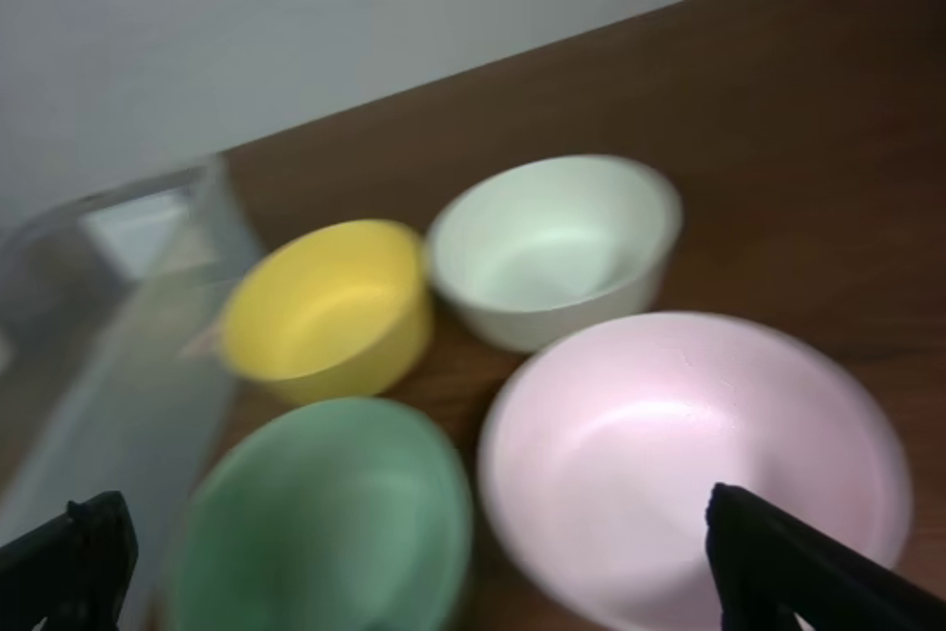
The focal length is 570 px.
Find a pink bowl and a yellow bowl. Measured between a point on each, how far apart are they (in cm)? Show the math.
Pink bowl: at (670, 404), depth ≈ 23.6 cm
Yellow bowl: at (328, 309), depth ≈ 36.8 cm
Gap in the image plane ≈ 16.5 cm
Depth gap = 36.8 − 23.6 = 13.2 cm
Straight-line distance = √(gap in the image plane² + depth gap²) = √(16.5² + 13.2²) = 21.1 cm
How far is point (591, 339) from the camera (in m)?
0.227
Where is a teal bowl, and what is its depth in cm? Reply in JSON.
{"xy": [328, 542], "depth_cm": 25.6}
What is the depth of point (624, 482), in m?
0.227
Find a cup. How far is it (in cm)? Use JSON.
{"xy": [549, 242], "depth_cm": 34.0}
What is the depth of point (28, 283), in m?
0.393
